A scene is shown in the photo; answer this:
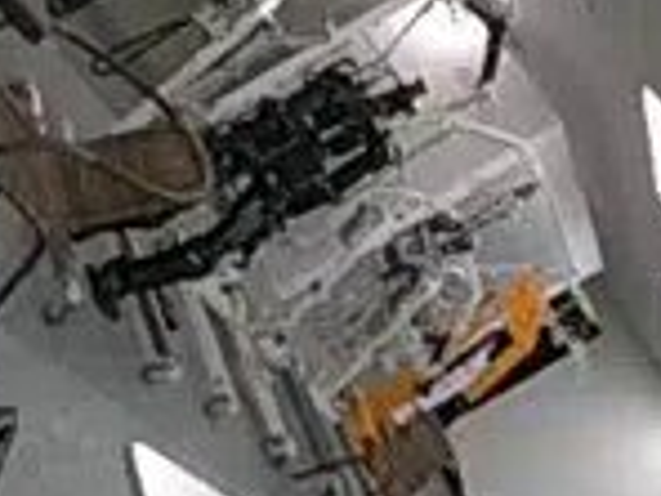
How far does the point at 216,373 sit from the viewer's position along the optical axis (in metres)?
4.276

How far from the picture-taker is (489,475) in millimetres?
8466

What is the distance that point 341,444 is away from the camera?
594.3cm

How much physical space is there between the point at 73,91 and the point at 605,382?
577.0 cm

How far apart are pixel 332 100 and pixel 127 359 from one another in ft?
3.860

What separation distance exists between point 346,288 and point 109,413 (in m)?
2.321

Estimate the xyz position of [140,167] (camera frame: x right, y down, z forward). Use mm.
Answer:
(-447, -193, 2297)

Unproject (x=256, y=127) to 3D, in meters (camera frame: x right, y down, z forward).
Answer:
(-0.251, -0.416, 3.304)

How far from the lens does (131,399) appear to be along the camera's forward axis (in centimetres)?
335.4

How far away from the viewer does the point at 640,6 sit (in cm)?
485.0

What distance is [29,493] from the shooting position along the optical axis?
2.469m

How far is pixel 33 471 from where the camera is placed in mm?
2547

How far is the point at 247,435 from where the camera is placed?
14.297ft

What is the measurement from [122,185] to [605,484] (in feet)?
23.356

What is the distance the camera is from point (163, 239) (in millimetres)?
4106

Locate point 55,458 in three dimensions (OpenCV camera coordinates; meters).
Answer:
(-0.734, 0.556, 2.681)
